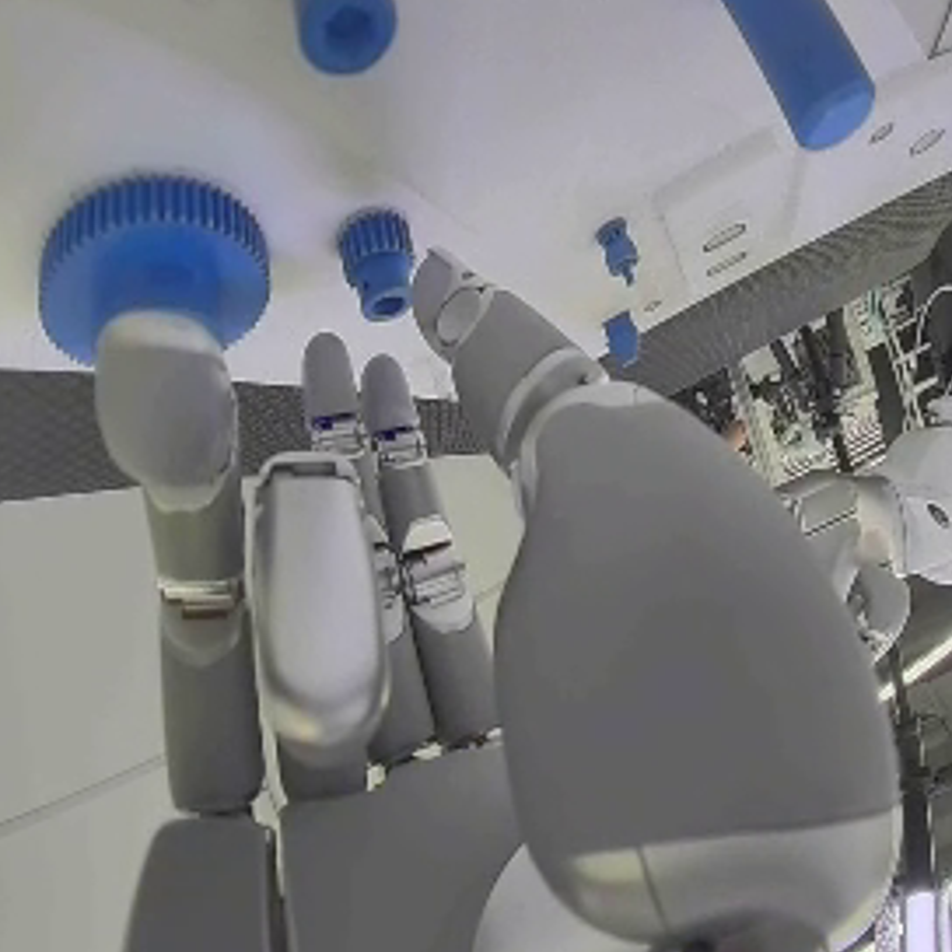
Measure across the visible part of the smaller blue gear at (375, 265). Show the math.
Real size ≈ 2.0 cm
Opposite edges: (344, 274), (412, 255)
Apparent size = sqrt((412 - 344)^2 + (274 - 255)^2) = 71 px
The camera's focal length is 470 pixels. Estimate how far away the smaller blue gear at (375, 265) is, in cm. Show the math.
Distance from the camera = focal length * real size / apparent size = 470 * 2.0 / 71 = 13.2 cm
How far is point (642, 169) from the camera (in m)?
0.151
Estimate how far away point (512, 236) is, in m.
0.164
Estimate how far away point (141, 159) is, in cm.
7.1
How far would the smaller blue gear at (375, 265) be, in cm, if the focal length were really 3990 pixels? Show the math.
Distance from the camera = focal length * real size / apparent size = 3990 * 2.0 / 71 = 112.4 cm
